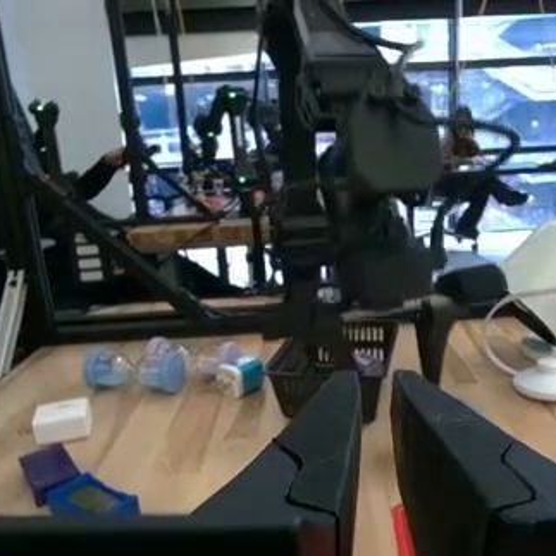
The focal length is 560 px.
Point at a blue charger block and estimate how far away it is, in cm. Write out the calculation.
Position in the image: (83, 498)
Edge pixels: (47, 494), (133, 494)
Span in the image = 133 - 47 = 86 px
Real span ≈ 6.4 cm
Depth = focal length × real span / span in the image = 560 × 6.4 / 86 = 41.7 cm
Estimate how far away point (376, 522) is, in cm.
37.9
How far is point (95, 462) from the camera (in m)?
0.468
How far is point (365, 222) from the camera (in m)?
0.396
